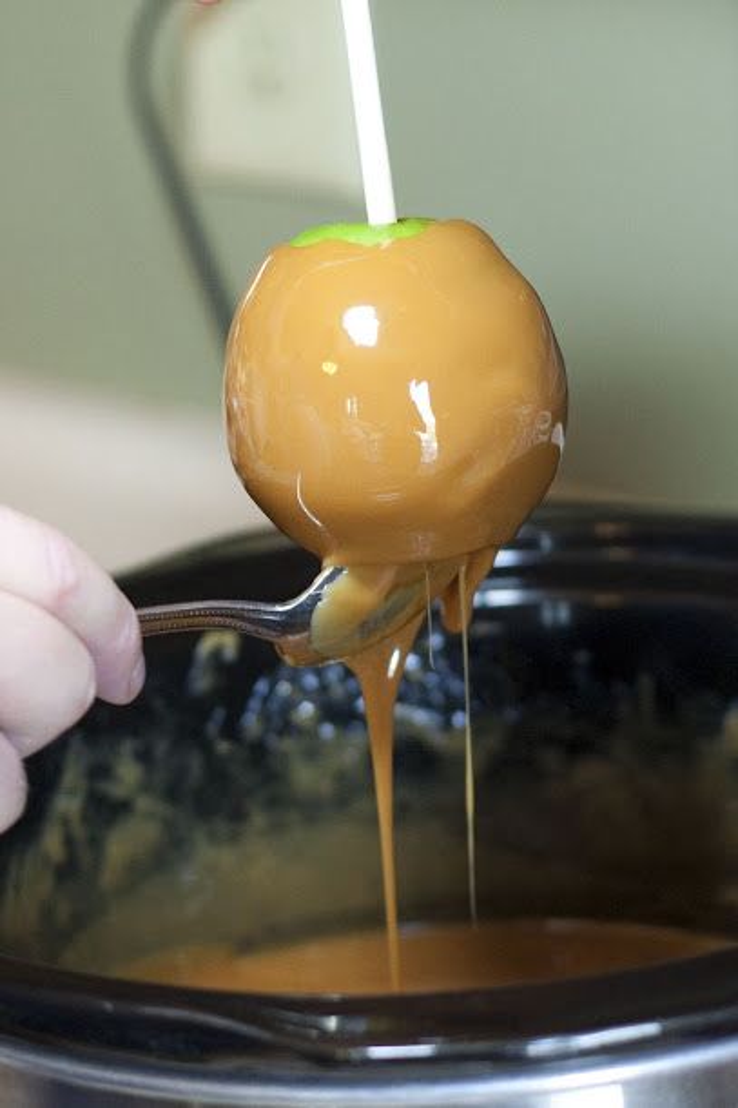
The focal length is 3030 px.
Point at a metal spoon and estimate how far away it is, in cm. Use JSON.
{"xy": [298, 615], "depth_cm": 70.0}
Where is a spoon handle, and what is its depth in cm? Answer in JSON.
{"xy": [214, 619], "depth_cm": 69.7}
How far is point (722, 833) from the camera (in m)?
0.905
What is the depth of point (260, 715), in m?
0.898
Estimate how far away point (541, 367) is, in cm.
68.0
